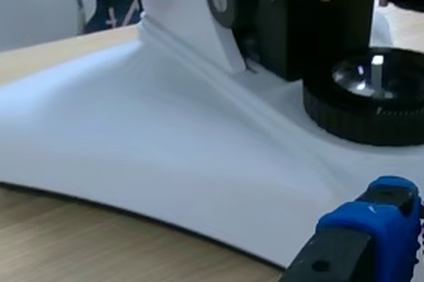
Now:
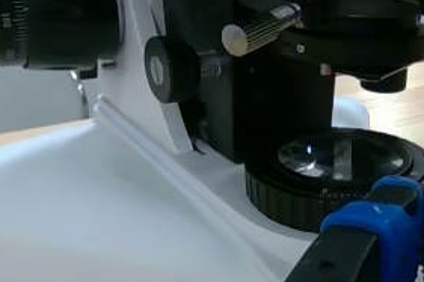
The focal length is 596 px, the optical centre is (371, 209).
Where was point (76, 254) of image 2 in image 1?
[149, 165]
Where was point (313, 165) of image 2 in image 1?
[363, 84]
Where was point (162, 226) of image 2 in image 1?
[228, 140]
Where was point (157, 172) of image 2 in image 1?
[214, 90]
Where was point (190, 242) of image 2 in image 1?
[256, 153]
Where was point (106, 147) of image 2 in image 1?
[159, 65]
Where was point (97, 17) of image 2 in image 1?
out of view
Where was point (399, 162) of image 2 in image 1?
out of view
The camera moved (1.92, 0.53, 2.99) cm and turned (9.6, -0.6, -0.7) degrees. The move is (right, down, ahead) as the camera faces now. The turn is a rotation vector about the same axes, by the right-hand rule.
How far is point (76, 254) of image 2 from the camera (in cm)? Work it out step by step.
Same point in image 1: (149, 165)
Lens distortion: small
Corrected for the turn = (149, 165) rotated by (-9.6, 0.6, 0.7) degrees = (156, 262)
Shift in x = 156 - 76 = 80 px
Pixels from centre = 156 - 371 = -215 px
Depth = (focal length * move right - pixels from centre * move ahead) / shift = (596 * 1.92 - (-215) * 2.99) / 80 = (1144.32 - (-642.85)) / 80 = 1787.17 / 80 = 22.3 cm
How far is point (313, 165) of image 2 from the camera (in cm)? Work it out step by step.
Same point in image 1: (363, 84)
Lens distortion: small
Corrected for the turn = (363, 84) rotated by (-9.6, 0.6, 0.7) degrees = (370, 186)
Shift in x = 370 - 313 = 57 px
Pixels from centre = 370 - 371 = -1 px
Depth = (focal length * move right - pixels from centre * move ahead) / shift = (596 * 1.92 - (-1) * 2.99) / 57 = (1144.32 - (-2.99)) / 57 = 1147.31 / 57 = 20.1 cm
